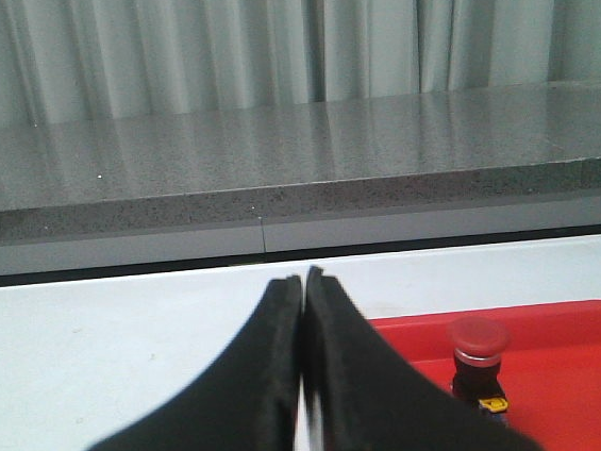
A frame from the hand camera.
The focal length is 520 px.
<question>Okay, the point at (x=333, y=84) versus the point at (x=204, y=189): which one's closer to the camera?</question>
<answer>the point at (x=204, y=189)</answer>
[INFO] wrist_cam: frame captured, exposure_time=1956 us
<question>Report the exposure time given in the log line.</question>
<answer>1956 us</answer>
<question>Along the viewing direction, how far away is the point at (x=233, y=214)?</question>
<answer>614 mm</answer>
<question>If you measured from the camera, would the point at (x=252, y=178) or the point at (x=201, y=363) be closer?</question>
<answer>the point at (x=201, y=363)</answer>
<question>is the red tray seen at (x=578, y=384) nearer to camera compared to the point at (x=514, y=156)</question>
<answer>yes</answer>
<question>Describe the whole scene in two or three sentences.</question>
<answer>A white surface lies in front of a raised, speckled grey ledge, with pale vertical folds like a curtain behind it. At the lower right is a bright red area with a dark object that has a round red top. Dark, blurry gripper fingers reach up from the bottom edge of the view.</answer>
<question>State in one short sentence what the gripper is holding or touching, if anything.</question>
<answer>The gripper does not appear to be holding anything.</answer>
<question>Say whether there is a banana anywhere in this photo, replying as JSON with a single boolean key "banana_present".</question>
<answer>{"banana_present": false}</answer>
